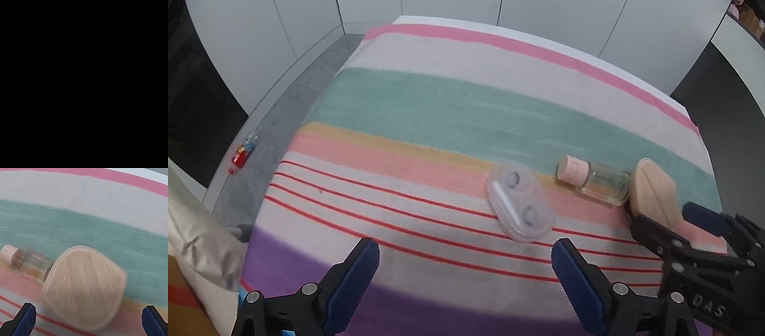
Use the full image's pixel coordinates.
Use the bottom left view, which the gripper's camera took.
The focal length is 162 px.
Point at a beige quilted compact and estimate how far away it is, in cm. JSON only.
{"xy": [84, 286], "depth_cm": 12.4}
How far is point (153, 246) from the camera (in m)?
0.174
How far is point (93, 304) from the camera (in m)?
0.118
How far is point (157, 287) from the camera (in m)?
0.154
